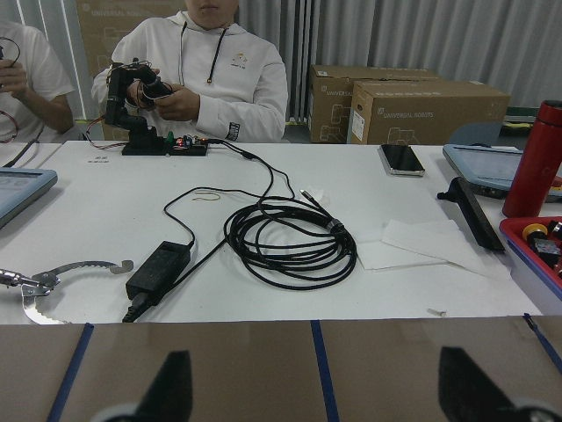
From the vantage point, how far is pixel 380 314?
1.849ft

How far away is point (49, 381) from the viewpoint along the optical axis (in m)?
0.370

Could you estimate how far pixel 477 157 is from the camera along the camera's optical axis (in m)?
0.954

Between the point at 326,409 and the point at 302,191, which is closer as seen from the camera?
the point at 326,409

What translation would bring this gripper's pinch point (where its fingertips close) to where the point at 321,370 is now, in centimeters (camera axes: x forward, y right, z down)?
(23.1, 2.6, 9.5)

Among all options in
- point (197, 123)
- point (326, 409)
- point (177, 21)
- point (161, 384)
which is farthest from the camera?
point (177, 21)

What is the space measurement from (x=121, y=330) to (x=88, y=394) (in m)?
0.073

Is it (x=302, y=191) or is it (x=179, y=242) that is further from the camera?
(x=302, y=191)

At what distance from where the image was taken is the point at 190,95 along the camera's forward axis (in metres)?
1.159

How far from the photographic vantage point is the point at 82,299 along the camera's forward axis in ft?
1.843

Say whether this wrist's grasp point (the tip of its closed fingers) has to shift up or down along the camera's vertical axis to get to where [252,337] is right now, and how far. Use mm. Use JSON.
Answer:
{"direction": "down", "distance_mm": 73}

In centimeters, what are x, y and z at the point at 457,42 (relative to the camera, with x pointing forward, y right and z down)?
(312.5, 133.6, -129.0)

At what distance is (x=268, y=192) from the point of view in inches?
32.99

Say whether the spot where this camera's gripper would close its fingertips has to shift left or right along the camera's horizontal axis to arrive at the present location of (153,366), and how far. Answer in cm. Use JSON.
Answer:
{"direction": "left", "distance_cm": 13.5}

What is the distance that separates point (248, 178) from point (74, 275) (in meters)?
0.405

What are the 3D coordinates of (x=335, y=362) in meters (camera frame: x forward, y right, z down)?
(0.400, 0.052, 0.148)

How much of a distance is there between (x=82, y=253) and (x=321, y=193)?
1.484 feet

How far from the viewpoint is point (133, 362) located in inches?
15.36

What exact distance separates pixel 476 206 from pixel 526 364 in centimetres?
40.1

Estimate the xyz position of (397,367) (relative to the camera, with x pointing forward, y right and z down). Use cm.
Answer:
(39.8, 11.2, 15.2)

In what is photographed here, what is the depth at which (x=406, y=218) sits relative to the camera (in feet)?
2.531

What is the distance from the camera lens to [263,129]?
4.062ft

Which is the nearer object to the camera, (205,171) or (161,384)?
(161,384)

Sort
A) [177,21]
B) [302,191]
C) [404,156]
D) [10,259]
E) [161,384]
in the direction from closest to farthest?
[161,384] → [10,259] → [302,191] → [404,156] → [177,21]

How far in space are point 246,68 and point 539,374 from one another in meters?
1.114

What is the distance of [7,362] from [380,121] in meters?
2.377

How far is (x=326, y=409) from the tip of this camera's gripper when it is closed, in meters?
0.231
